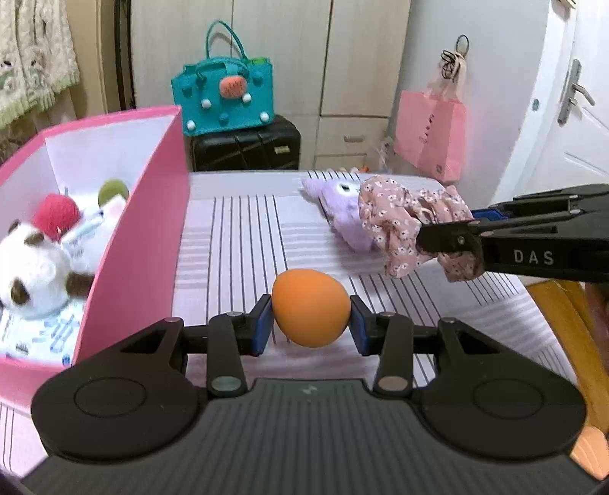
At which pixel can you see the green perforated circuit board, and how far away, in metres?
Can't see any green perforated circuit board
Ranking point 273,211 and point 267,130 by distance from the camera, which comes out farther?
point 267,130
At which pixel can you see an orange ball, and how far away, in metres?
310,312, 0.132 meters
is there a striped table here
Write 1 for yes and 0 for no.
1
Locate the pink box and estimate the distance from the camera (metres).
145,244, 0.155 meters
